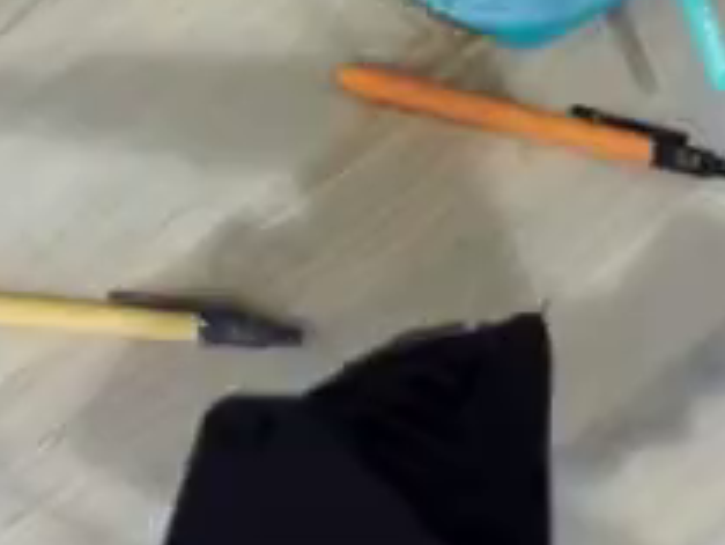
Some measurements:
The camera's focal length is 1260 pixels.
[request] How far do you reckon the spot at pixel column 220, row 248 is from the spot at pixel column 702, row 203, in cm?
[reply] 17.4 cm
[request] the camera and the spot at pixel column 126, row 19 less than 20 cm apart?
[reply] no
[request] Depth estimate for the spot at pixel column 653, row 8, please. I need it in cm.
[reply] 44.8 cm
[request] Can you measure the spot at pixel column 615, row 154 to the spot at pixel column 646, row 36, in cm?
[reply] 4.6 cm
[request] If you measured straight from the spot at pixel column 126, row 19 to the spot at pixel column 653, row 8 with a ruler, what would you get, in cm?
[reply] 18.3 cm
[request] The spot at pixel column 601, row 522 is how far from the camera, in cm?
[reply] 45.9 cm
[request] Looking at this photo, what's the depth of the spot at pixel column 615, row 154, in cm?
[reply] 44.3 cm
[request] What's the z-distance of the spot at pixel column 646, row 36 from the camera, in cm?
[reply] 44.9 cm
